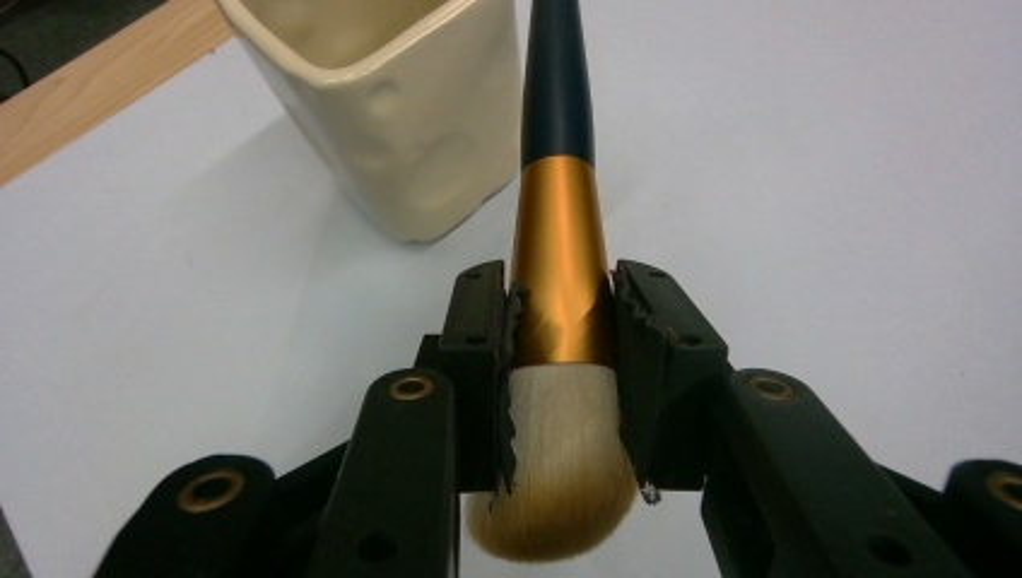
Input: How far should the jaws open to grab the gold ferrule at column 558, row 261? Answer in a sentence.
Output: Side to side, the width of the gold ferrule at column 558, row 261 is about 0.7 inches.
